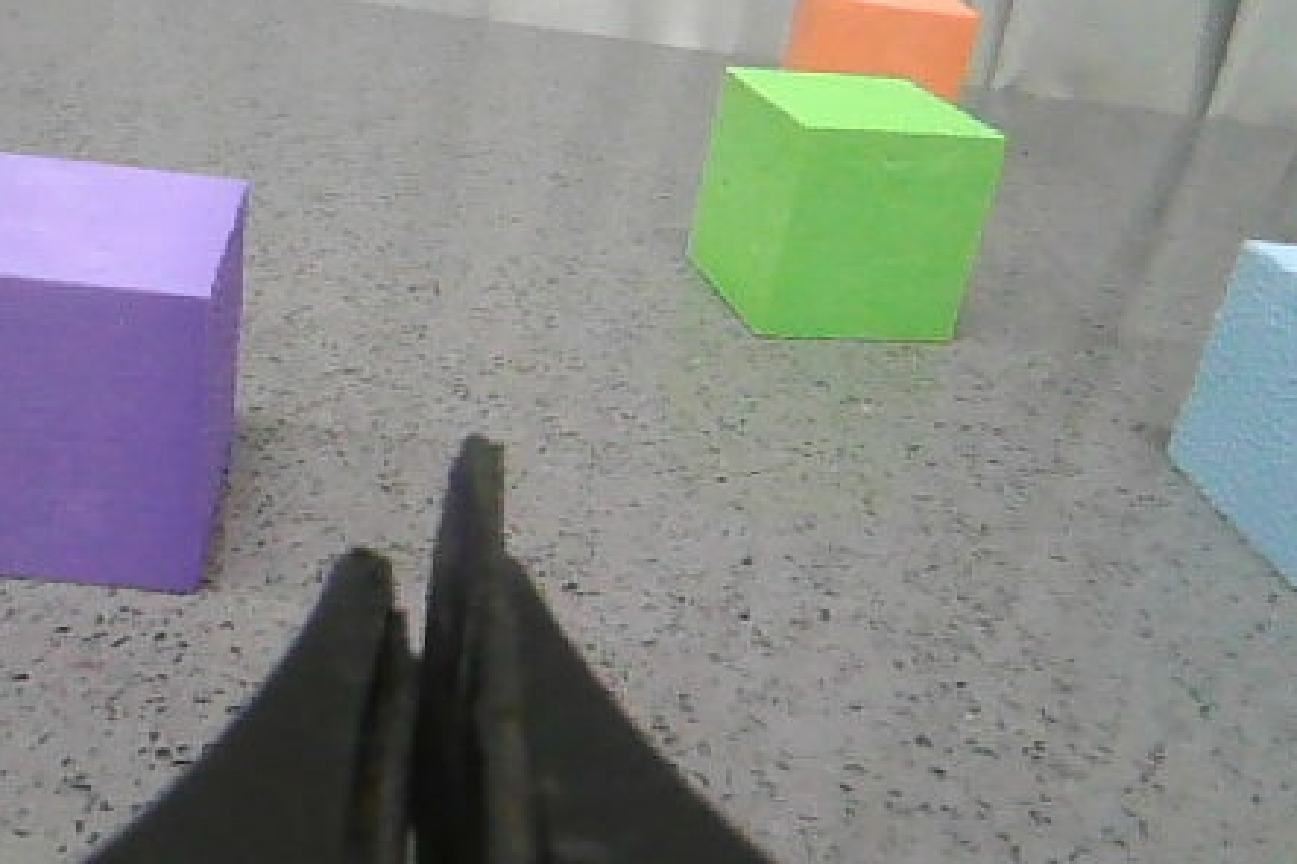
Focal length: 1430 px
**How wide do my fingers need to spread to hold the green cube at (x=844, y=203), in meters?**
The estimated width of the green cube at (x=844, y=203) is 0.082 m.

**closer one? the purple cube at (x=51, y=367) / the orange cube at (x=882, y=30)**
Of the two, the purple cube at (x=51, y=367) and the orange cube at (x=882, y=30), the one nearest the camera is the purple cube.

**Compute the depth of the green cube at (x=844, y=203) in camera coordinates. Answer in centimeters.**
The green cube at (x=844, y=203) sits 39.2 cm from the camera.

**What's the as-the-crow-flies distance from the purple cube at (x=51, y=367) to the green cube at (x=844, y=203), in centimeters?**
The segment joining the purple cube at (x=51, y=367) and the green cube at (x=844, y=203) has a length of 23.3 cm.

